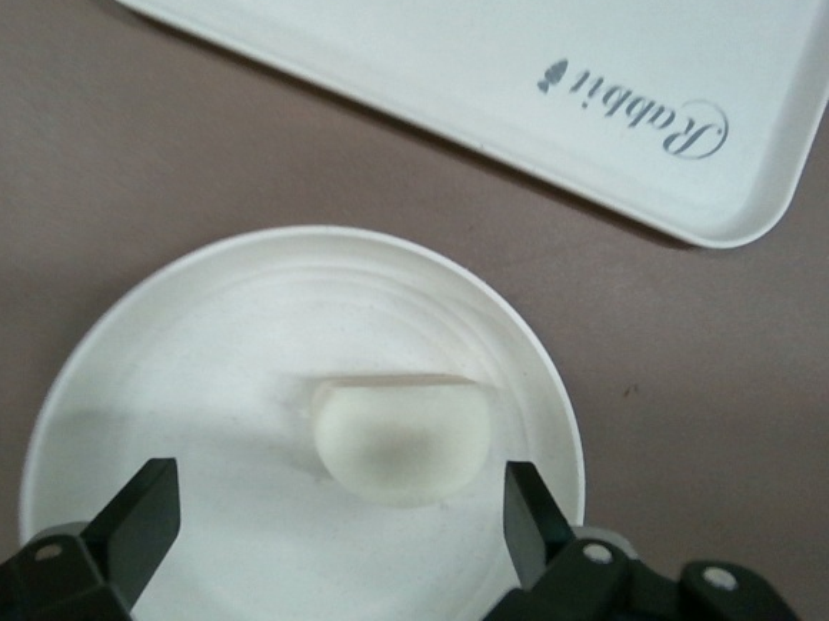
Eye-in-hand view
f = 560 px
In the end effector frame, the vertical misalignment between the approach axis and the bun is 0.008 metres up.
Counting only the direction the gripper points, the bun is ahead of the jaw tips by 0.026 metres.
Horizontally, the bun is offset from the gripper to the right.
